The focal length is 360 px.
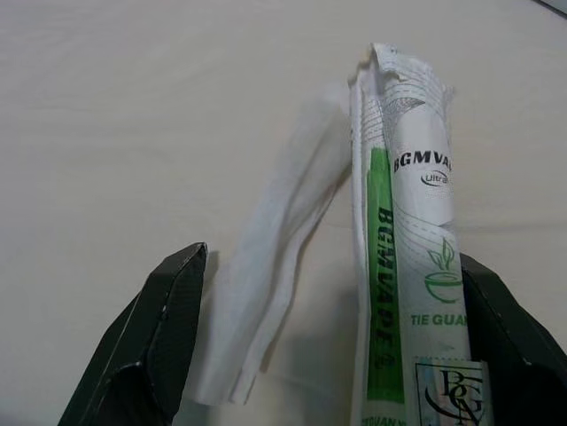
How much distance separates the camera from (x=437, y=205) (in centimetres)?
8.9

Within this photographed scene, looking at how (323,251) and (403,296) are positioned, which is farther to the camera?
(323,251)

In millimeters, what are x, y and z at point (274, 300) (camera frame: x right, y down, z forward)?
(-3, 27, 105)

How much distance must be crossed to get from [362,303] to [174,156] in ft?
0.303

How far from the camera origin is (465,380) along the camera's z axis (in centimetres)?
7.1

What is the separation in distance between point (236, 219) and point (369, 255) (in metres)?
0.049

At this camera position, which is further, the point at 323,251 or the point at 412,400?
the point at 323,251

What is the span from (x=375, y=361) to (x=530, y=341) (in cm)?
3.3

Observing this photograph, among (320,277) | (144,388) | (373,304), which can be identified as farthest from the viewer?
(320,277)

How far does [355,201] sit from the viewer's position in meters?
0.112

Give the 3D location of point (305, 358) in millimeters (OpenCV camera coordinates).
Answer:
(6, 43, 103)

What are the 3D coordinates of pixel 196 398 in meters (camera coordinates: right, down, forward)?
(-0.022, 0.048, 0.089)

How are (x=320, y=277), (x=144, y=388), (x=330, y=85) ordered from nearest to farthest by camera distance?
(x=144, y=388)
(x=320, y=277)
(x=330, y=85)

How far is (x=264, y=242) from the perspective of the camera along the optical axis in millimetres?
106

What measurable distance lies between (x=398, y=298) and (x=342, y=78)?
110 millimetres

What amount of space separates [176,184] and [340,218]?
0.063 metres

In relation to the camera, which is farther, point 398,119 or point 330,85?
point 330,85

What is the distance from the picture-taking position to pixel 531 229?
11.7 centimetres

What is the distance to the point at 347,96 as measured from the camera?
5.26 inches

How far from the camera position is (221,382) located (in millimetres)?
91

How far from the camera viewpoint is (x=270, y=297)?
0.105 metres

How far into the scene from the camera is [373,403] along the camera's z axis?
0.086m

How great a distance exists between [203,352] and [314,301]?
37 mm
